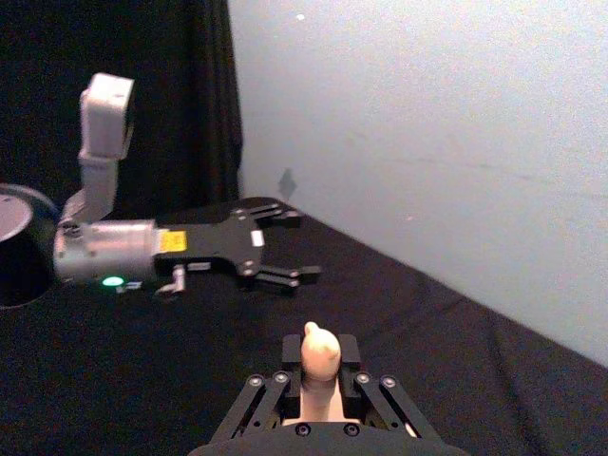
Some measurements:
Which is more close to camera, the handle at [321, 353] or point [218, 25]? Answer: The handle at [321, 353]
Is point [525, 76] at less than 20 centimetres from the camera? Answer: No
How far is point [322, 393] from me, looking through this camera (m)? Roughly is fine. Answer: 0.15 metres
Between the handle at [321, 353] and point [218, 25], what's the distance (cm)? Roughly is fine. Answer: 89 centimetres
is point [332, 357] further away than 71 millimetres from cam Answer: Yes
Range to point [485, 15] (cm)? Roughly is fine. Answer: 42 centimetres
